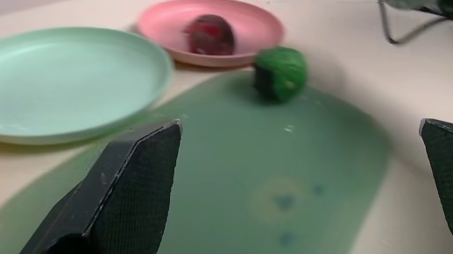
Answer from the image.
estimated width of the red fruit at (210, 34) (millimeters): 52
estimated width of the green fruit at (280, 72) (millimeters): 52
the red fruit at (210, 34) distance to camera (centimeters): 38.3
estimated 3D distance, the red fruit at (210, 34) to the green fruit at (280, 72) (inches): 4.1
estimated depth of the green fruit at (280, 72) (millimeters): 328
